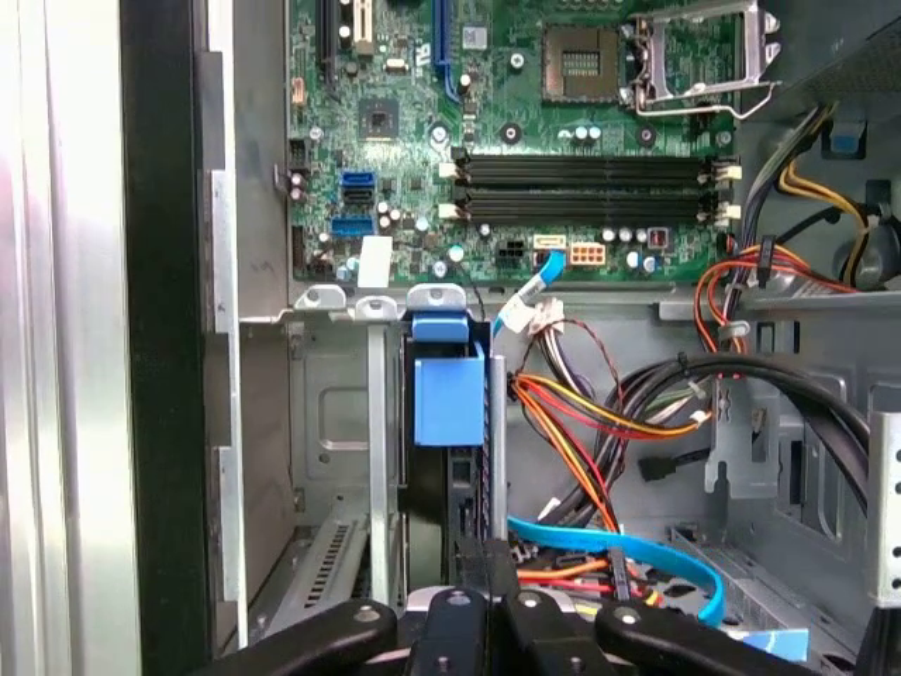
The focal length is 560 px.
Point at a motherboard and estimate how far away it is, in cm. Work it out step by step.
Location: (468, 130)
Edge pixels: (289, 142), (731, 142)
Size in the image = 731 − 289 = 442 px
Real size ≈ 24.1 cm
Depth = focal length × real size / size in the image = 560 × 24.1 / 442 = 30.5 cm
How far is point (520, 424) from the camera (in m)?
0.325
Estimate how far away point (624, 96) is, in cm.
30.3
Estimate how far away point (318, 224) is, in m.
0.301
